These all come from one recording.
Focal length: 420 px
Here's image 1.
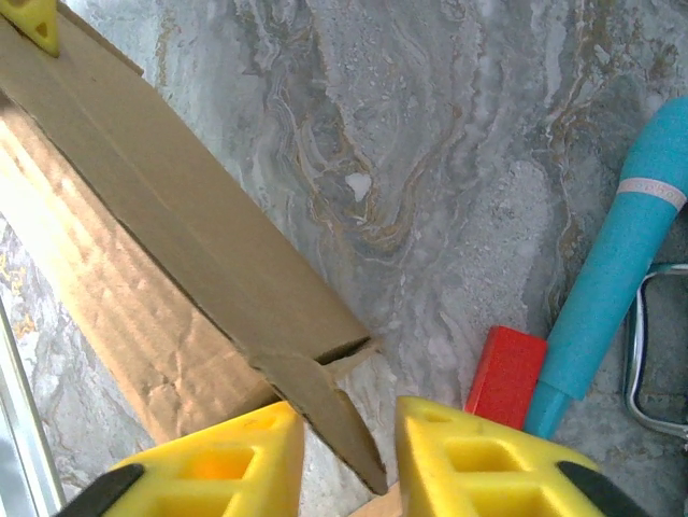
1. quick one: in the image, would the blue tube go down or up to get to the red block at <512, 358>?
down
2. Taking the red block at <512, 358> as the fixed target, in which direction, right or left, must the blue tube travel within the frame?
left
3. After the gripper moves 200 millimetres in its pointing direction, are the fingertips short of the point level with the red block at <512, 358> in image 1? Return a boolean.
false
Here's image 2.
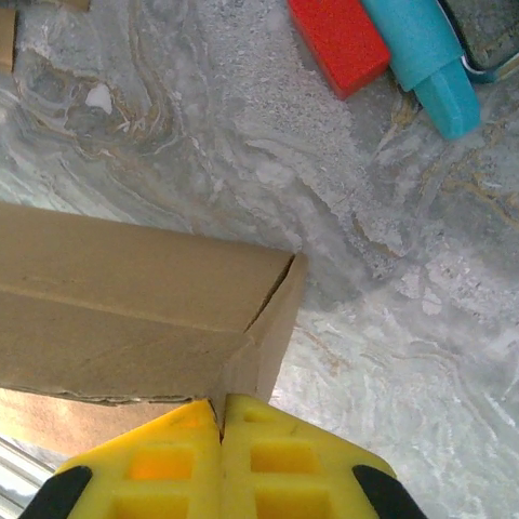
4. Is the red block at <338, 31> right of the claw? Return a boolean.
true
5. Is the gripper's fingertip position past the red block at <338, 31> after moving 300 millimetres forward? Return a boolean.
true
